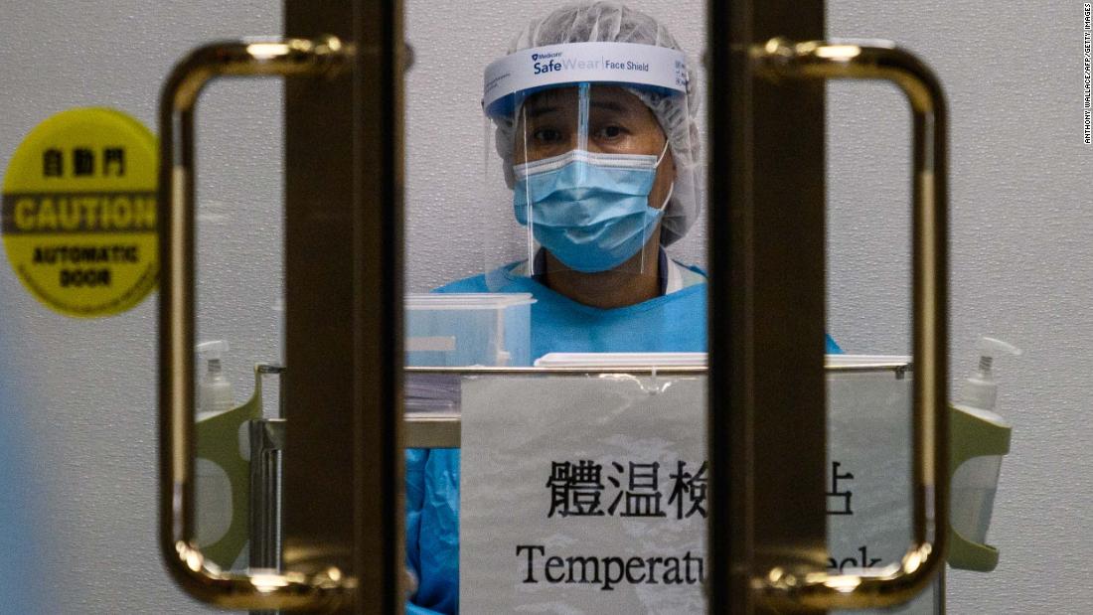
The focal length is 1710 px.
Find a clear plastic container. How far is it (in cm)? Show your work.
Location: (468, 329)
Edge pixels: (405, 330), (531, 329)
Apparent size = √((531 − 405)² + (330 − 329)²) = 126 px
Real size ≈ 10.2 cm
Depth = focal length × real size / apparent size = 1710 × 10.2 / 126 = 138.4 cm
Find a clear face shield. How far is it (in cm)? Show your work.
Location: (585, 163)
Edge pixels: (552, 285), (618, 43)
Apparent size = √((618 − 552)² + (285 − 43)²) = 251 px
Real size ≈ 23.0 cm
Depth = focal length × real size / apparent size = 1710 × 23.0 / 251 = 156.7 cm
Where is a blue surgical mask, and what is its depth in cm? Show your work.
Location: (589, 206)
Edge pixels: (513, 201), (663, 210)
Apparent size = √((663 − 513)² + (210 − 201)²) = 150 px
Real size ≈ 13.5 cm
Depth = focal length × real size / apparent size = 1710 × 13.5 / 150 = 153.9 cm
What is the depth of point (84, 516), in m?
1.094
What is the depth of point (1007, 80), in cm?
119.1
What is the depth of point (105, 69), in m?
1.104
